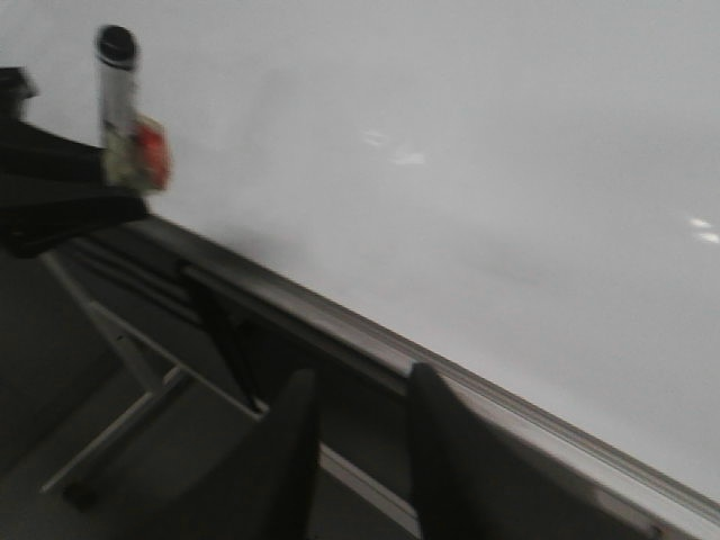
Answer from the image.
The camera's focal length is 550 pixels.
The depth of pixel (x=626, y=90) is 23.0 centimetres.
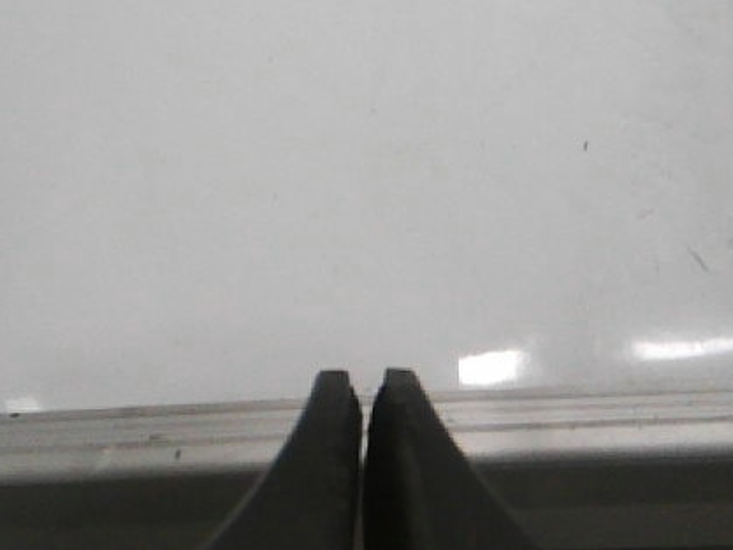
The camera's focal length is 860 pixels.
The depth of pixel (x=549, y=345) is 25.2 centimetres.
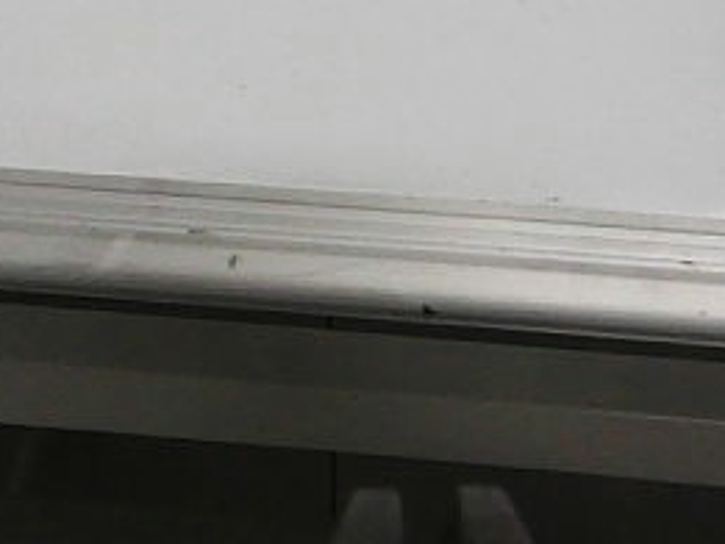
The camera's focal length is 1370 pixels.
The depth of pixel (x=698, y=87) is 22.8 centimetres.
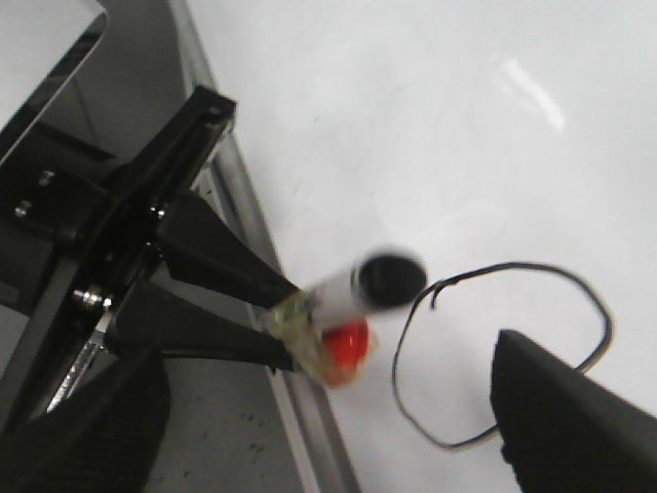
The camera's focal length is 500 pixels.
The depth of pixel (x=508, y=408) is 10.7 centimetres.
